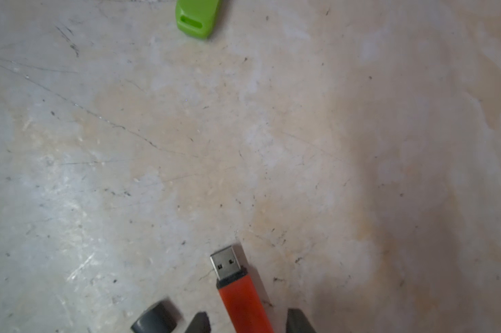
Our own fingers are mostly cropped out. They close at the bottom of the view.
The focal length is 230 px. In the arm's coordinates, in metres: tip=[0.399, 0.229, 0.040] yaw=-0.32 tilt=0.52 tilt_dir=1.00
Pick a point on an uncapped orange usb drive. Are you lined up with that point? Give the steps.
Uncapped orange usb drive: at (247, 326)
Spot straight below the gripper: (241, 310)
Gap right in the image ≈ 0.003 m
Gap up in the image ≈ -0.008 m
Image right, in the arm's axes = (cos(yaw), sin(yaw)) = (cos(-0.32), sin(-0.32)) = (0.949, -0.315)
Image up, in the arm's axes = (-sin(yaw), cos(yaw)) = (0.315, 0.949)
Move = gap right · image right + gap up · image up = 0.003 · (0.949, -0.315) + (-0.008) · (0.315, 0.949) = (0.000, -0.009) m
New position = tip + move = (0.399, 0.229) + (0.000, -0.009) = (0.399, 0.220) m
Distance to move = √(0.000² + (-0.009)²) = 0.009 m
Lined up (within 0.02 m)? 0.009 < 0.02, so yes
